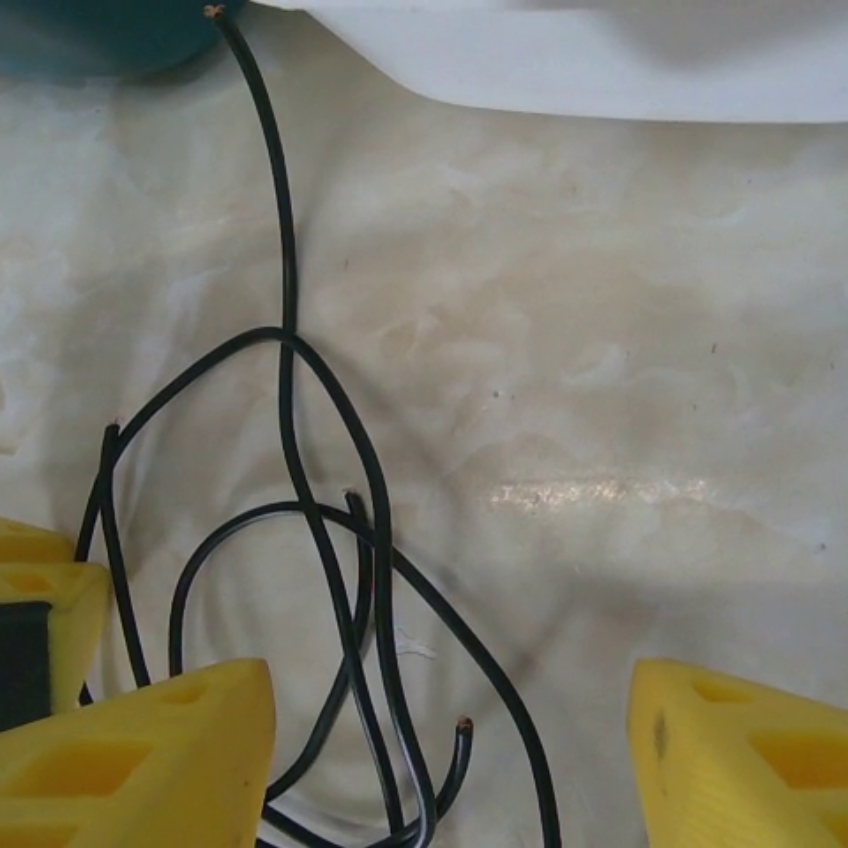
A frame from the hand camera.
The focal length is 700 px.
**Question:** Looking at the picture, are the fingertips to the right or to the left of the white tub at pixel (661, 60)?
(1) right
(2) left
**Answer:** 2

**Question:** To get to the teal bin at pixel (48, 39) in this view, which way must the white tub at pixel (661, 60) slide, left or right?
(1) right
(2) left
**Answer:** 2

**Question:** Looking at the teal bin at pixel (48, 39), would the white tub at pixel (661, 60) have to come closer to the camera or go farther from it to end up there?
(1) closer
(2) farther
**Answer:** 2

